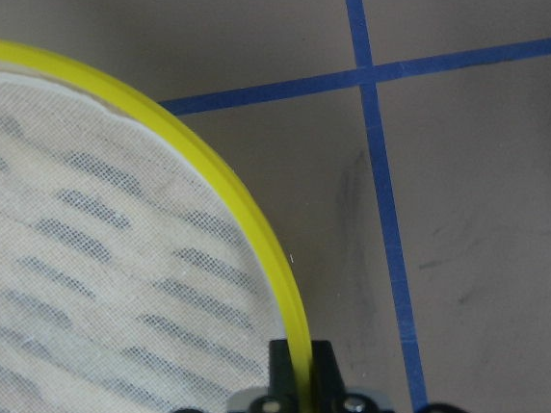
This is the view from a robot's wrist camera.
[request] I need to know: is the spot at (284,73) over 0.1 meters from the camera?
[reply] Yes.
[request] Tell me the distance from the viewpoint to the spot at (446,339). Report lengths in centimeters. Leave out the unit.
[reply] 26.9
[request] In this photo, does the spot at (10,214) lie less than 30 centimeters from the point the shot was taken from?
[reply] Yes.
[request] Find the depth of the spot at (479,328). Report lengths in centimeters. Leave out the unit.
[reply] 26.9
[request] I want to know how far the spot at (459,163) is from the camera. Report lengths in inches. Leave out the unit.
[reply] 10.6
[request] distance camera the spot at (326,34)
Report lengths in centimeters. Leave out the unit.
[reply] 26.5
